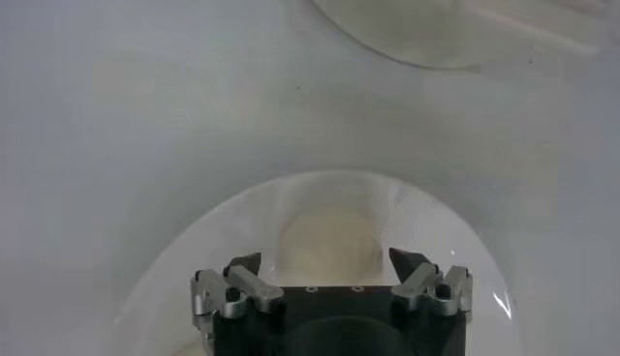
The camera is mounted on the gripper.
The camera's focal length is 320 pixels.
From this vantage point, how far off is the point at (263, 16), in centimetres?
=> 24.5 cm
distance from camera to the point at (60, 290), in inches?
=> 8.2 in
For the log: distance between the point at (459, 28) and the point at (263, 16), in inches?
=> 6.9 in
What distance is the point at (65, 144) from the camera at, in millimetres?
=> 212 mm
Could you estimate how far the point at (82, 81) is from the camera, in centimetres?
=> 21.6 cm
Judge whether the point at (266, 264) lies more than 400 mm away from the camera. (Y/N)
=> N
